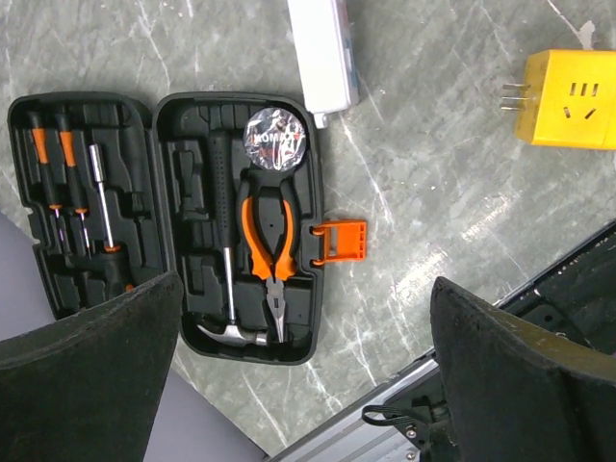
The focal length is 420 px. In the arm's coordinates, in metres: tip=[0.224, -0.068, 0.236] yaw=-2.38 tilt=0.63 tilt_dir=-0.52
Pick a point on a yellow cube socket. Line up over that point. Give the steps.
Yellow cube socket: at (577, 103)
Where the gripper would land: (370, 180)
Gap right in the image ~ 0.136 m
Gap up in the image ~ 0.065 m
Image right, in the arm's axes = (cos(yaw), sin(yaw)) = (cos(-2.38), sin(-2.38)) = (-0.724, -0.690)
Image up, in the arm's axes = (-sin(yaw), cos(yaw)) = (0.690, -0.724)
Move = gap right * image right + gap up * image up = 0.136 * (-0.724, -0.690) + 0.065 * (0.690, -0.724) = (-0.054, -0.141) m
Goal = tip + move = (0.224, -0.068) + (-0.054, -0.141) = (0.170, -0.209) m
Length of the move = sqrt((-0.054)**2 + (-0.141)**2) = 0.151 m
Lined up before the move (within 0.02 m)? 0.151 >= 0.02, so no
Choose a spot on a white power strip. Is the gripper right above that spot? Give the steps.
White power strip: at (320, 23)
Where the gripper would land: (370, 180)
Gap right in the image ~ -0.027 m
Gap up in the image ~ 0.112 m
Image right, in the arm's axes = (cos(yaw), sin(yaw)) = (cos(-2.38), sin(-2.38)) = (-0.724, -0.690)
Image up, in the arm's axes = (-sin(yaw), cos(yaw)) = (0.690, -0.724)
Move = gap right * image right + gap up * image up = -0.027 * (-0.724, -0.690) + 0.112 * (0.690, -0.724) = (0.097, -0.062) m
Goal = tip + move = (0.224, -0.068) + (0.097, -0.062) = (0.321, -0.130) m
Length of the move = sqrt(0.097**2 + (-0.062)**2) = 0.115 m
Lined up (within 0.02 m)? 0.115 >= 0.02, so no
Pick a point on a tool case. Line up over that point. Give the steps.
Tool case: at (155, 144)
Where the gripper would land: (370, 180)
Gap right in the image ~ -0.183 m
Gap up in the image ~ 0.030 m
Image right, in the arm's axes = (cos(yaw), sin(yaw)) = (cos(-2.38), sin(-2.38)) = (-0.724, -0.690)
Image up, in the arm's axes = (-sin(yaw), cos(yaw)) = (0.690, -0.724)
Move = gap right * image right + gap up * image up = -0.183 * (-0.724, -0.690) + 0.030 * (0.690, -0.724) = (0.153, 0.105) m
Goal = tip + move = (0.224, -0.068) + (0.153, 0.105) = (0.377, 0.037) m
Length of the move = sqrt(0.153**2 + 0.105**2) = 0.186 m
Lined up before the move (within 0.02 m)? 0.186 >= 0.02, so no
